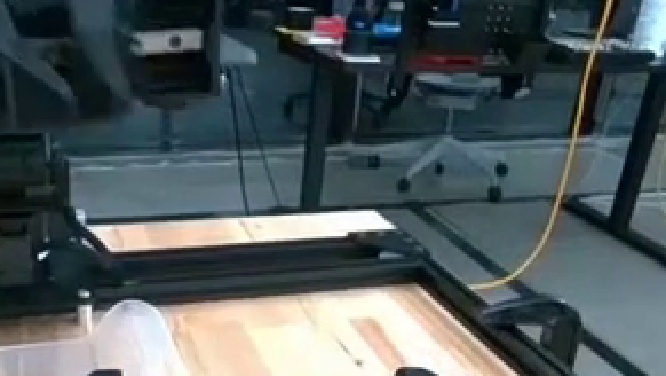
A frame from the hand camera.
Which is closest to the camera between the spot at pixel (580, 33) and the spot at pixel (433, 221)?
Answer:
The spot at pixel (580, 33).
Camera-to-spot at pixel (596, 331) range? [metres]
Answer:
About 2.52m.
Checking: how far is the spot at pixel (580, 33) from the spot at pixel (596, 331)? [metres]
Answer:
About 1.02m.
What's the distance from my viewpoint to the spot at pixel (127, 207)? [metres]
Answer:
About 3.01m.
